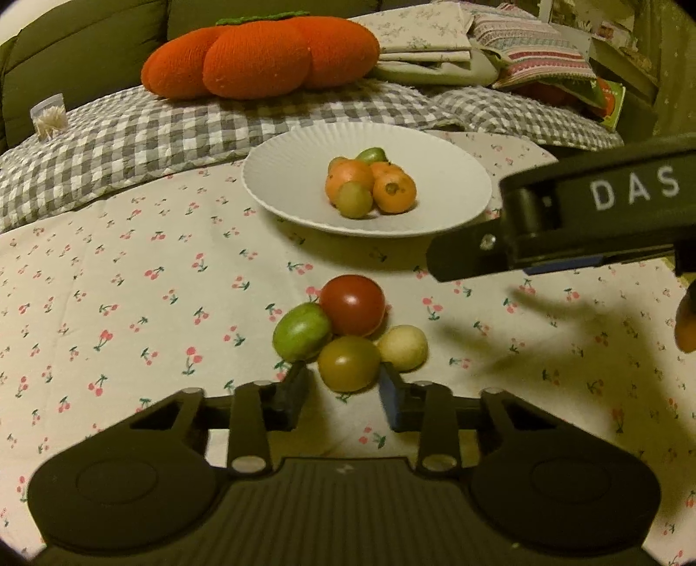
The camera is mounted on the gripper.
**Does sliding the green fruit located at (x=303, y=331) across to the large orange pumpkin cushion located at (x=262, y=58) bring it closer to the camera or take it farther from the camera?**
Farther

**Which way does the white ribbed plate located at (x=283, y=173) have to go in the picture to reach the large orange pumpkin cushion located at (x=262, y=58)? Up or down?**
Up

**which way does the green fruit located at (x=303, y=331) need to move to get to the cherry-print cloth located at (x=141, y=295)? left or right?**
Left

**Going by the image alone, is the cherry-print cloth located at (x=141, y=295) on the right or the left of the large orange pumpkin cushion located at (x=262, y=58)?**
Left

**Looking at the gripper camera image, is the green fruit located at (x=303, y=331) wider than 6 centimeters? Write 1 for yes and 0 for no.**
0

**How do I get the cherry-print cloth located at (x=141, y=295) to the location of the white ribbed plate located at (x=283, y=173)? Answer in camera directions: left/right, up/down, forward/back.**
Right by 9.3 centimeters, up by 10.6 centimeters, forward by 6.6 centimeters

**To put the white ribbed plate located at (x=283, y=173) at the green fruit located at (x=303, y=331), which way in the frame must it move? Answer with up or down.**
Down

